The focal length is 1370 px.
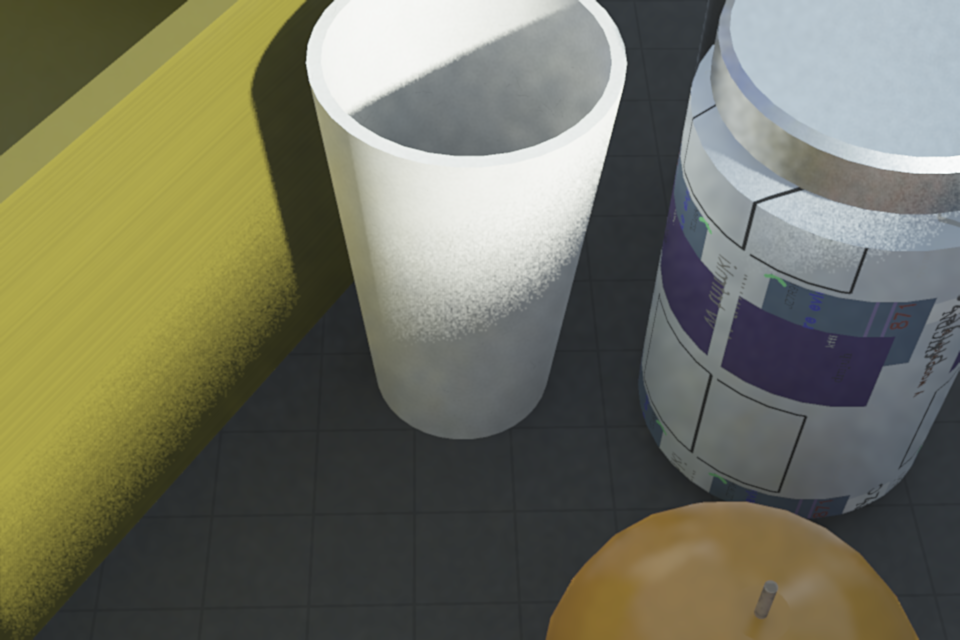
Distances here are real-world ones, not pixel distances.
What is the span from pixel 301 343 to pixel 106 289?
97mm

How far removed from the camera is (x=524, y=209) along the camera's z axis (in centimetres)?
28.2

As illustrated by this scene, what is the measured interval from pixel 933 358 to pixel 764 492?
0.058m

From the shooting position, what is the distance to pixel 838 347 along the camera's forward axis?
0.937 ft

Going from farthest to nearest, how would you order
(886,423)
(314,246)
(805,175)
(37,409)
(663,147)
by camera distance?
(663,147), (314,246), (886,423), (37,409), (805,175)

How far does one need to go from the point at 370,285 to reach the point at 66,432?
0.075 metres

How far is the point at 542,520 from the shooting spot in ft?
1.130

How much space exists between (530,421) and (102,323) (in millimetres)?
122

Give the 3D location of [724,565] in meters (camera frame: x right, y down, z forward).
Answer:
(0.046, 0.046, 0.258)

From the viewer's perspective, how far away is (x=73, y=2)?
0.463 metres

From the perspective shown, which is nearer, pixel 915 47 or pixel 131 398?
pixel 915 47

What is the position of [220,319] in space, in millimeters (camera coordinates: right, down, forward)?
(-63, 0, 334)

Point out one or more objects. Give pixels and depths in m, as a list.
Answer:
- cup (464, 223): 0.282 m

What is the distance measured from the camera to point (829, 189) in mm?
258

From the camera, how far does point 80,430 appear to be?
30.1cm

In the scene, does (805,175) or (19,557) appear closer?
(805,175)

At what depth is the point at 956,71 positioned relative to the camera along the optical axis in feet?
0.865

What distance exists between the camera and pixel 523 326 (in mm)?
321
